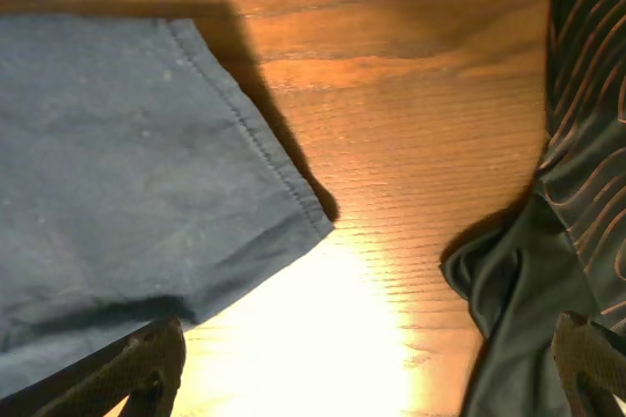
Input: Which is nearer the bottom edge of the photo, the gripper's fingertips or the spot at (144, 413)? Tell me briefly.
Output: The spot at (144, 413) is closer to the bottom edge than the gripper's fingertips.
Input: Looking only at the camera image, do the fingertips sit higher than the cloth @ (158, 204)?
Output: No.
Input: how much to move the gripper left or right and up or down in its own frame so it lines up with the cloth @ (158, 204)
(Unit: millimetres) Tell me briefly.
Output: Move the gripper 137 millimetres left and 30 millimetres down.
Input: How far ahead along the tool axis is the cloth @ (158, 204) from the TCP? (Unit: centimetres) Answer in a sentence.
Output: The fingertips would draw even with the cloth @ (158, 204) after a forward move of 15 centimetres.
